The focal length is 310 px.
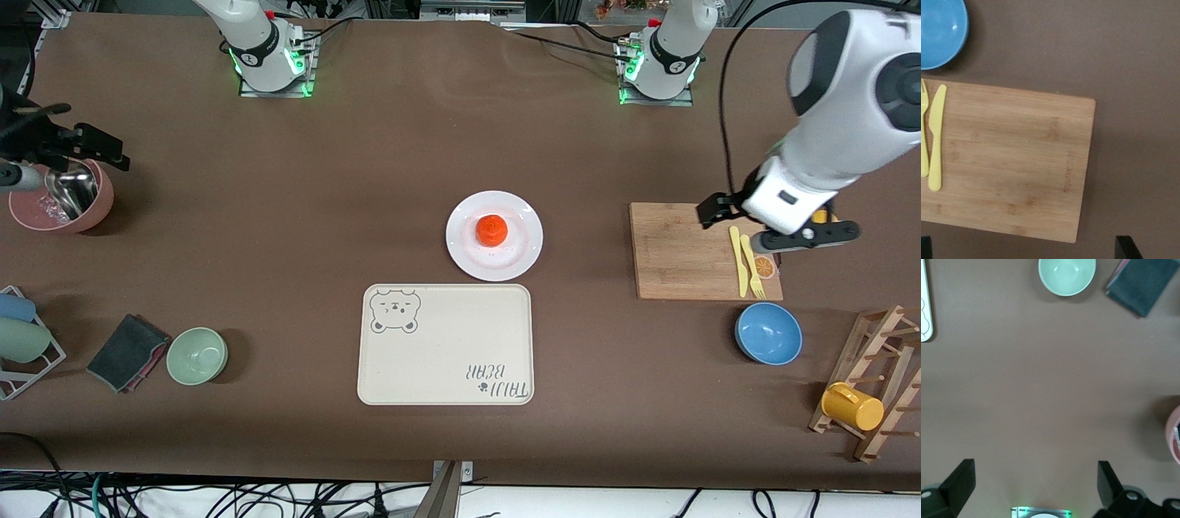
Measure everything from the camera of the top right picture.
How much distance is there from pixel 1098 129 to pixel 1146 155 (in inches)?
3.38

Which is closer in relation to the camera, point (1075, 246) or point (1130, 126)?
point (1130, 126)

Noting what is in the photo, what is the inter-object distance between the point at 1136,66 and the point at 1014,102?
0.194 m

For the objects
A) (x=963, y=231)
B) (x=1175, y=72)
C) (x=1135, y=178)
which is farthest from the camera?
(x=963, y=231)

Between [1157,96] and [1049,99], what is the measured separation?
0.540 feet

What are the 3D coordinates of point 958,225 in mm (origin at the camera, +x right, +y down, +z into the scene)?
(-155, 163, 523)

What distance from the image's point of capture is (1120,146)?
49.1 cm

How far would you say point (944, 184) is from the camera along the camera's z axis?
50.6 centimetres

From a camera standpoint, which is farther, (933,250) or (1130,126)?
(933,250)

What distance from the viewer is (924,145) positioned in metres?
0.492

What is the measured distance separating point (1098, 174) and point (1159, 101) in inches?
5.80

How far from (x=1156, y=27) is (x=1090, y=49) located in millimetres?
102

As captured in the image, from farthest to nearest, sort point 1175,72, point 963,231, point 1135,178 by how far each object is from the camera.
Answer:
point 963,231
point 1135,178
point 1175,72

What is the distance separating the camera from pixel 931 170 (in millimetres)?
500

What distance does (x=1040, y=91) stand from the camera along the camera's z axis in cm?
47.4

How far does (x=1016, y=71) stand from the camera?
48.1 centimetres

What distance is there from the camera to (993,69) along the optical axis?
0.483 metres

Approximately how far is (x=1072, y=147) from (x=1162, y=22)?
22.8cm

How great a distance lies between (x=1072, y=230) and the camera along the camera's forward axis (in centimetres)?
50.2

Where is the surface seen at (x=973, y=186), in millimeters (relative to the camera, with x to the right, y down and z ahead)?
(-125, 92, 503)

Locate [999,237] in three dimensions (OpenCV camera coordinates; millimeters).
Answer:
(-86, 184, 529)

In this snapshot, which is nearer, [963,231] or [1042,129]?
[1042,129]

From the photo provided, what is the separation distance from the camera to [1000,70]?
0.482 m
